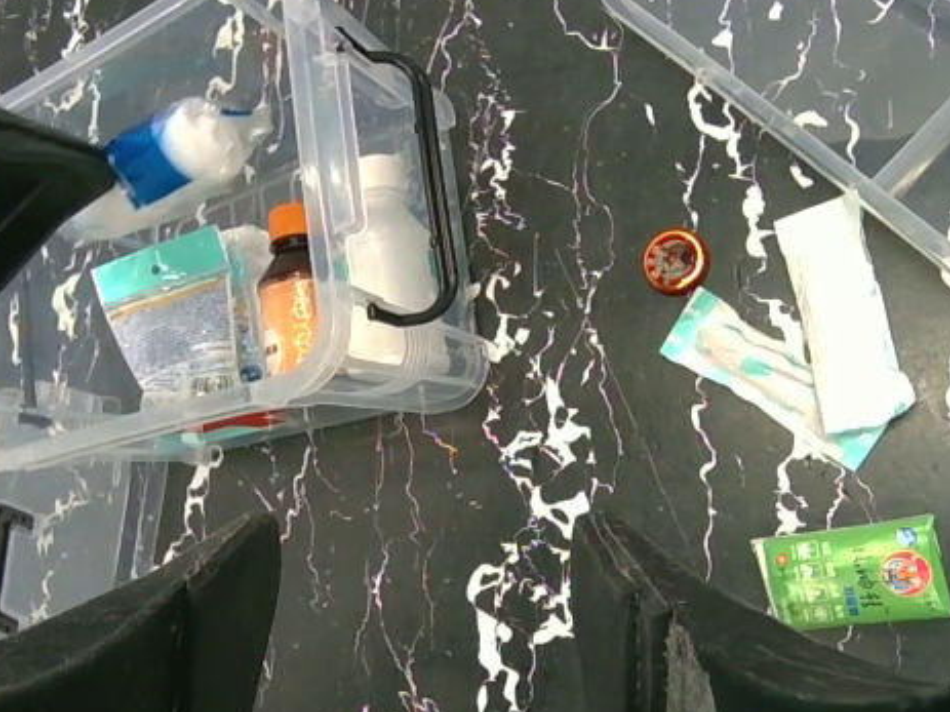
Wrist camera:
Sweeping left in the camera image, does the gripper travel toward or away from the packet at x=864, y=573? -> Away from.
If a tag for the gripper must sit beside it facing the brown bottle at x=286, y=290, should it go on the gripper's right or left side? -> Left.
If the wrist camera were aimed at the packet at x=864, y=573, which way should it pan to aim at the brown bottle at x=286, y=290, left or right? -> Left.
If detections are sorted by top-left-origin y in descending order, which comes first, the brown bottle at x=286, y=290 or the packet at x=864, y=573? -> The packet.
